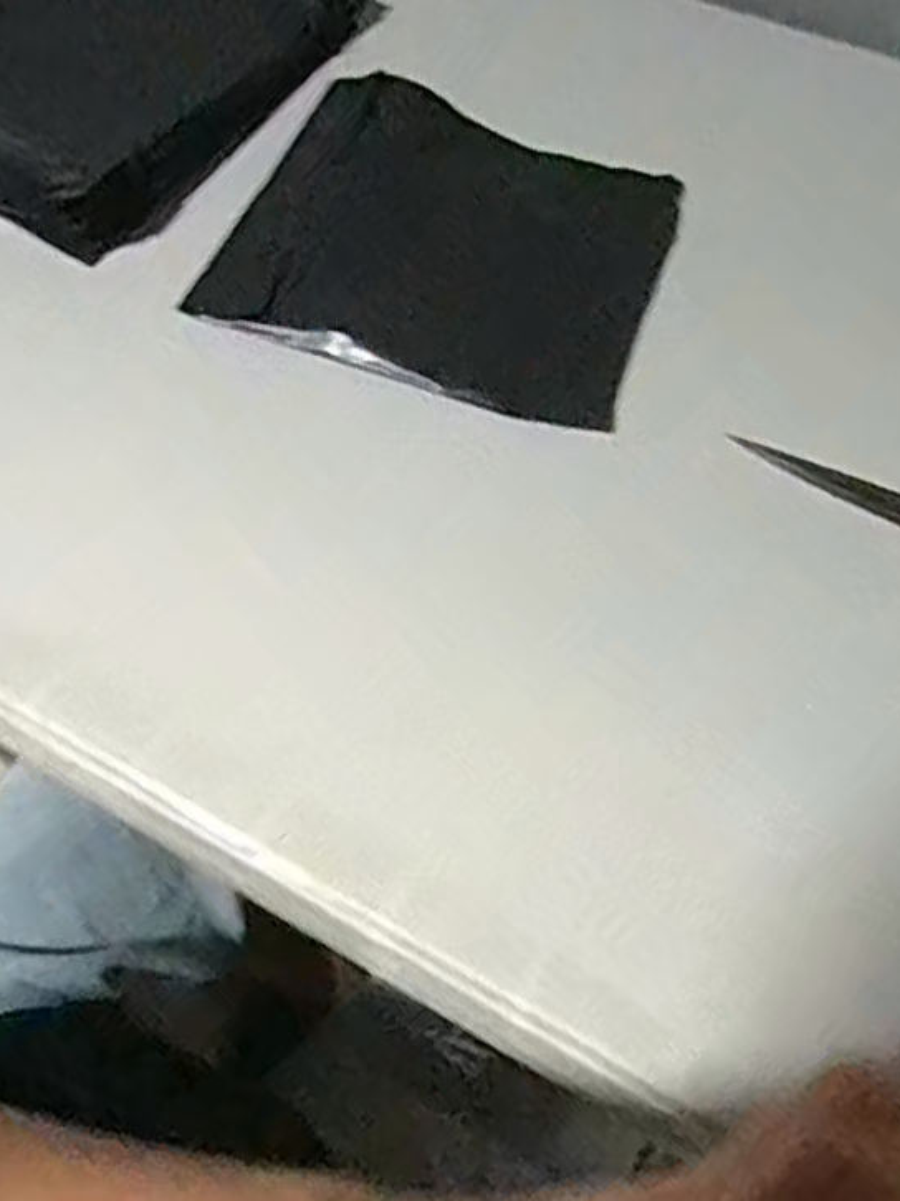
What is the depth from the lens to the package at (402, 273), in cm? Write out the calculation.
Edge pixels: (263, 185), (647, 311)
Real span across the view: about 20.9 cm
Apparent span = sqrt((647 - 263)^2 + (311 - 185)^2) = 404 px
Focal length: about 1010 px
Distance from the camera = focal length * real span / apparent span = 1010 * 20.9 / 404 = 52.2 cm
